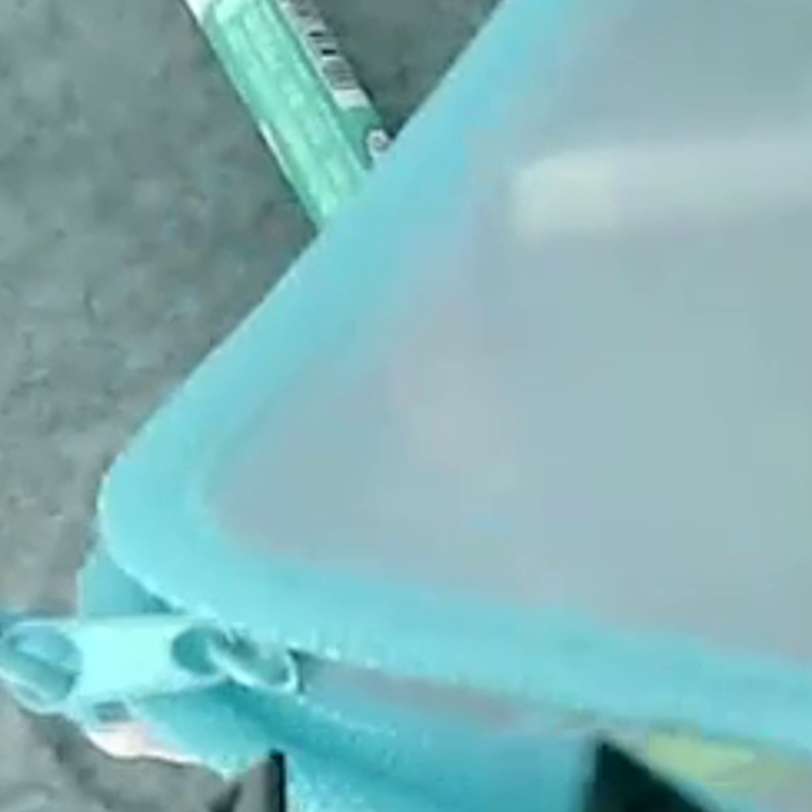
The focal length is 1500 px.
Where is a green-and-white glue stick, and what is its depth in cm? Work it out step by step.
Location: (277, 48)
Opposite edges: (238, 87), (330, 33)
Size in pixels = sqrt((330 - 238)**2 + (87 - 33)**2) = 107 px
Actual size ~ 1.8 cm
Distance = focal length * actual size / size in pixels = 1500 * 1.8 / 107 = 25.2 cm
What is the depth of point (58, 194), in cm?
27.3
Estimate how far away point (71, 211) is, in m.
0.273
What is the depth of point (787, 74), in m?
0.235
